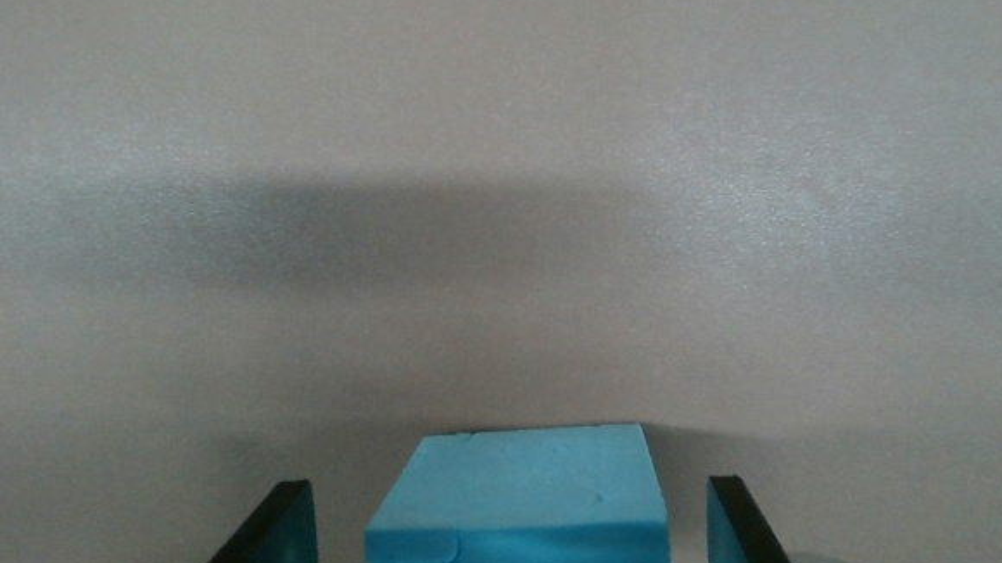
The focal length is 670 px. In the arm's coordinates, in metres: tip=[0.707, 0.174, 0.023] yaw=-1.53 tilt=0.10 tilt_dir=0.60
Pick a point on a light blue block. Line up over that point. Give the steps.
Light blue block: at (515, 543)
Going straight down, the gripper lands at: (513, 487)
Offset right in the image: about 0.004 m
Offset up in the image: about 0.003 m
Image right, in the arm's axes = (cos(yaw), sin(yaw)) = (cos(-1.53), sin(-1.53)) = (0.041, -0.999)
Image up, in the arm's axes = (-sin(yaw), cos(yaw)) = (0.999, 0.041)
Move = offset right * image right + offset up * image up = 0.004 * (0.041, -0.999) + 0.003 * (0.999, 0.041) = (0.003, -0.004) m
Target = tip + move = (0.707, 0.174) + (0.003, -0.004) = (0.710, 0.170) m
Distance to move = sqrt(0.003^2 + (-0.004)^2) = 0.005 m
Lined up to begin with (within 0.02 m)? 0.005 < 0.02, so yes
